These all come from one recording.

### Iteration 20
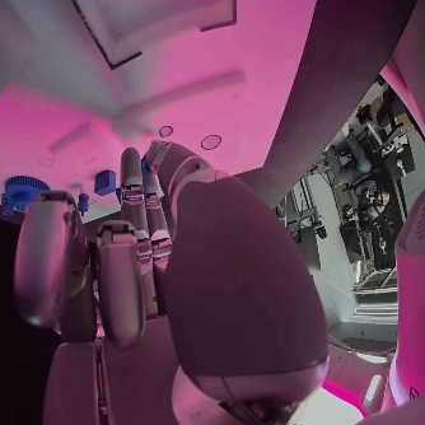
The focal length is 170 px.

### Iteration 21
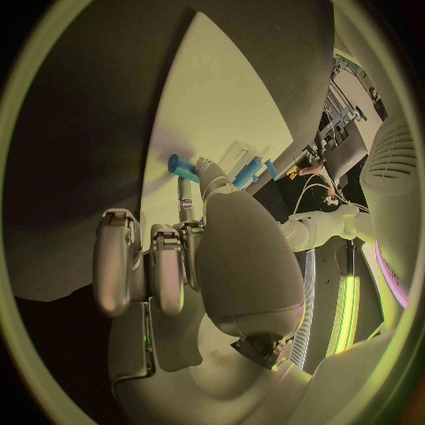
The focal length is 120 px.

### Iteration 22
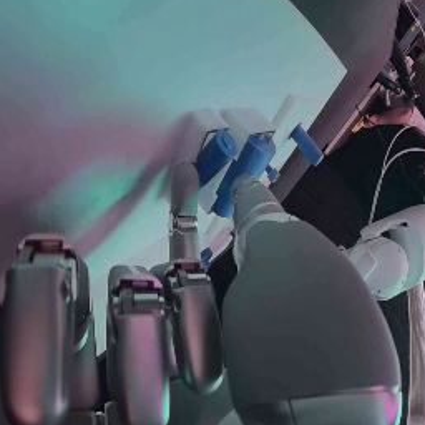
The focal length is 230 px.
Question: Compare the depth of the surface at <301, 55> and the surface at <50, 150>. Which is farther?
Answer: I'd go with the surface at <301, 55>.

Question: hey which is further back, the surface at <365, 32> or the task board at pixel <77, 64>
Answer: That's the surface at <365, 32>.

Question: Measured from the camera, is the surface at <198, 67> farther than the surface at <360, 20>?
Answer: nope

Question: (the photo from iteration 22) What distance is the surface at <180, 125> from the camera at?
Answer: That's 11 cm.

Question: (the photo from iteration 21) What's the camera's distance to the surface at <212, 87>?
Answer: The depth is 7 cm.

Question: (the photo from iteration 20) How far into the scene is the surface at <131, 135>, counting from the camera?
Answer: Depth: 13 cm.

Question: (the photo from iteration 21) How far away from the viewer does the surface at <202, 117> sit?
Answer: It's 9 cm away.

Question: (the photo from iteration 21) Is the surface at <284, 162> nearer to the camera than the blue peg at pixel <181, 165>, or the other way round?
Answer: The nearer one is the blue peg at pixel <181, 165>.

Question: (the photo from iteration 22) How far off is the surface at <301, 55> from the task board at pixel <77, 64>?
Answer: Somewhere around 15 cm.

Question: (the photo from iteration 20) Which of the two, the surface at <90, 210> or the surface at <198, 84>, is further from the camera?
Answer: The surface at <90, 210> is more distant.

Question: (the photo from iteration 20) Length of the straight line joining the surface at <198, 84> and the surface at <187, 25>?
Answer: The distance is about 5 cm.

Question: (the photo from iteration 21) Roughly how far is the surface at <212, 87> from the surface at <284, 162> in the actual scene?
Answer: roughly 56 cm

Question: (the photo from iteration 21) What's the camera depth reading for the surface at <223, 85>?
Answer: I'd say 7 cm.

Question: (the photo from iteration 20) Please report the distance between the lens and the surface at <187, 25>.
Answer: Somewhere near 6 cm.

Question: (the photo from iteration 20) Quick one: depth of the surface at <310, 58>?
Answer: 11 cm, roughly.

